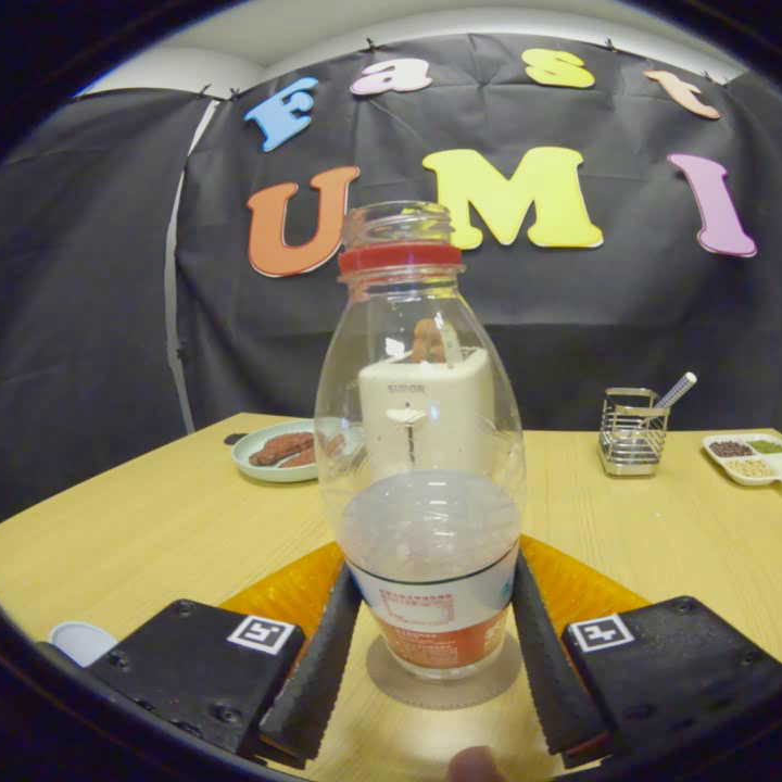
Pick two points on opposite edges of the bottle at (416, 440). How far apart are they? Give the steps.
True size ≈ 5.7 cm
Edges: (317, 447), (521, 433)
Size in the image = √((521 − 317)² + (447 − 433)²) = 204 px
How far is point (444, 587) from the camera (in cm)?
9.3
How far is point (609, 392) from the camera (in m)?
0.423
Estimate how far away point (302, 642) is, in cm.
6.7
